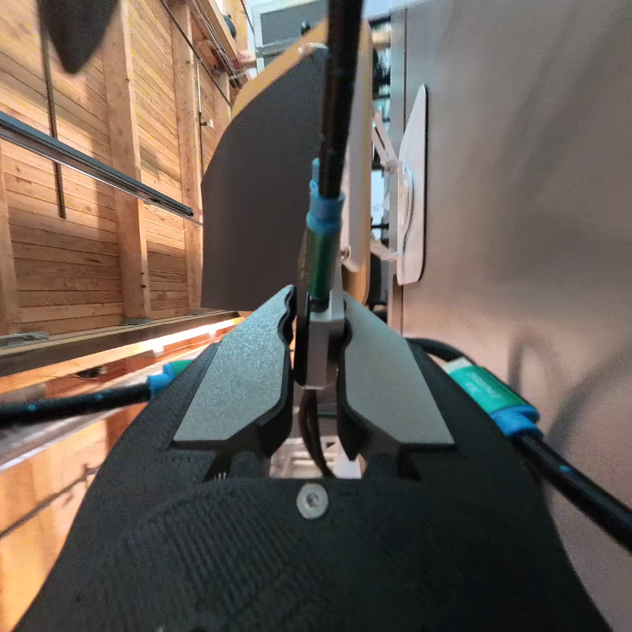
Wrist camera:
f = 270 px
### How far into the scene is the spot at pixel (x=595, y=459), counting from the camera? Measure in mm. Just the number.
95

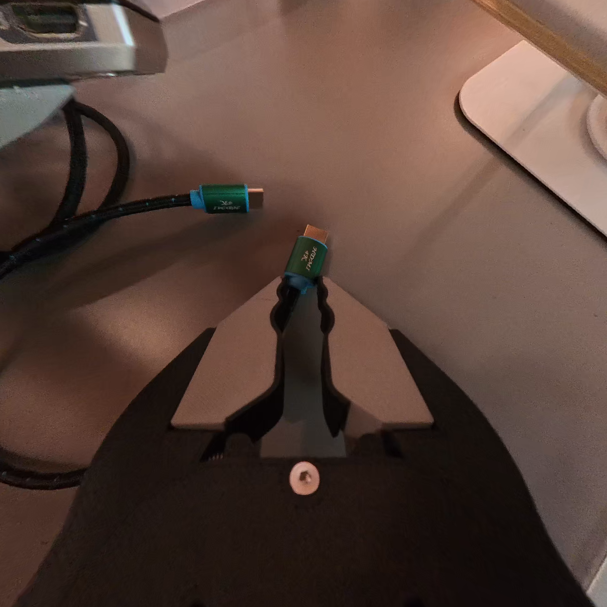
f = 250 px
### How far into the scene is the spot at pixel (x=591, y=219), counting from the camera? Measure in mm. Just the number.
165

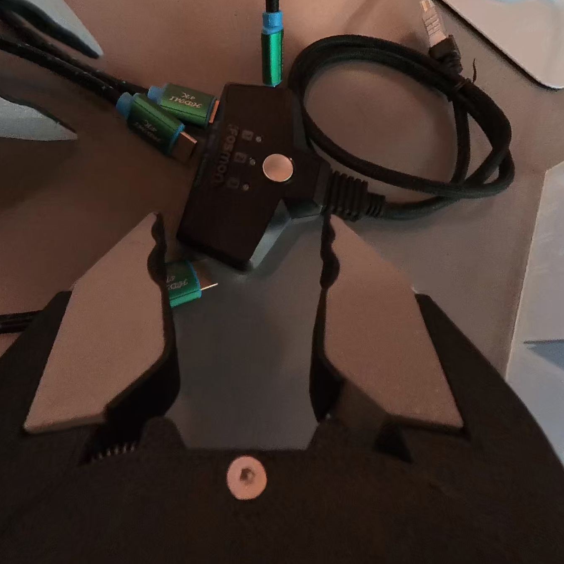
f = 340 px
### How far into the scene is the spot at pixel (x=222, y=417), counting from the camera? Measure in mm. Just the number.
151

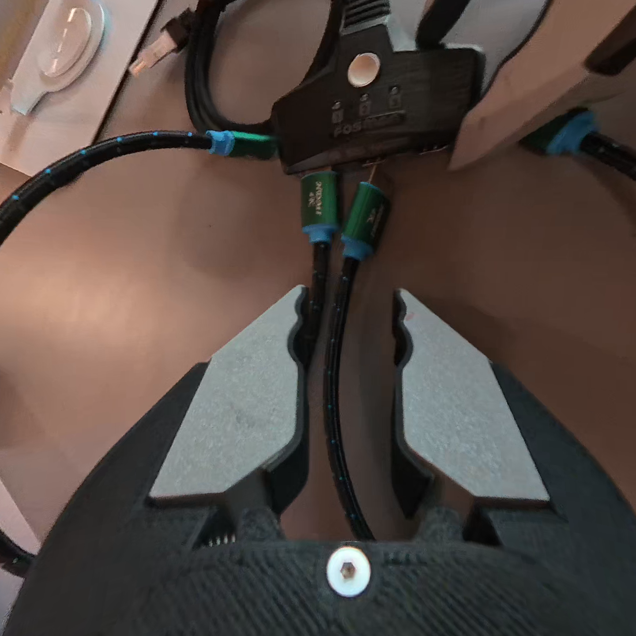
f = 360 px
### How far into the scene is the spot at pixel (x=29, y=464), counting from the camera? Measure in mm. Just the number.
253

